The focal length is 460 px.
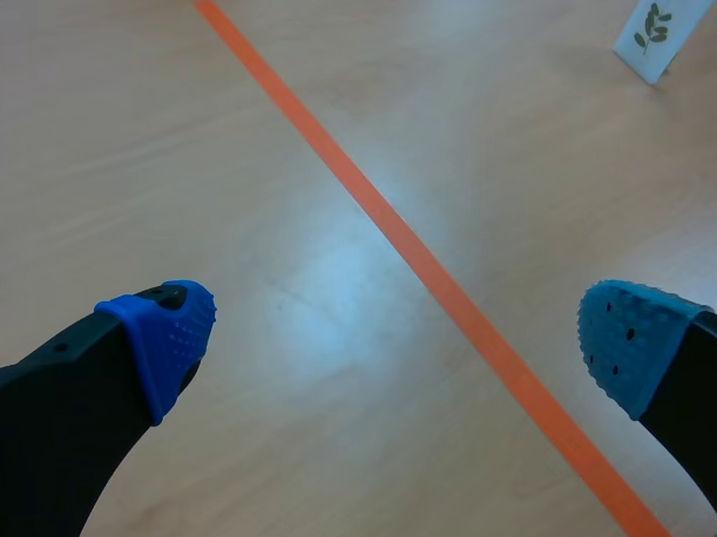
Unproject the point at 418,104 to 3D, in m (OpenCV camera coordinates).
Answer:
(0.050, -0.135, 0.384)

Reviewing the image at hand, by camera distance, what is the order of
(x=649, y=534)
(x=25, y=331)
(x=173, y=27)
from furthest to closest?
(x=173, y=27) → (x=25, y=331) → (x=649, y=534)

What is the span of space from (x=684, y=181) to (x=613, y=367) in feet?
1.138

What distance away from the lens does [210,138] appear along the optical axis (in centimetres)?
35.0

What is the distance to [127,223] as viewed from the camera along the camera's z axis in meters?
0.308

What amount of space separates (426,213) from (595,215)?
4.98 inches

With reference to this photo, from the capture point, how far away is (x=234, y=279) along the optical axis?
0.292 metres

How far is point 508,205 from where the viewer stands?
1.105ft

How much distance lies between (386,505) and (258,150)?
25.5 centimetres

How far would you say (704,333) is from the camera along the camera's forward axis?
0.075m

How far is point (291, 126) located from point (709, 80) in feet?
1.277

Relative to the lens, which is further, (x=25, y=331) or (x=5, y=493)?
(x=25, y=331)

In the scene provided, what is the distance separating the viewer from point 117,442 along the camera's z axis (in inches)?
3.26

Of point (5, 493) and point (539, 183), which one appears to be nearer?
point (5, 493)

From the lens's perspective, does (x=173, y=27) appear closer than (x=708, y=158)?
No

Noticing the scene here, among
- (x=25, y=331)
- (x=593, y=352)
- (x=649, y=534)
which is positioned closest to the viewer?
(x=593, y=352)

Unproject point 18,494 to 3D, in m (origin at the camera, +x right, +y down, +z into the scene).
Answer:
(-0.046, 0.031, 0.062)

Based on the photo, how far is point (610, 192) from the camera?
35.0 centimetres

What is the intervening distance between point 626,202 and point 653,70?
0.524ft

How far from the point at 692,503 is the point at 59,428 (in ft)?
0.990

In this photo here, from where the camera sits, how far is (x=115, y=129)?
34.9 cm

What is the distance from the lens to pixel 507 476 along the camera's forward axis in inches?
9.56

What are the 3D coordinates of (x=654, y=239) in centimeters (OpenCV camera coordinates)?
(21.4, -2.1, 33.0)
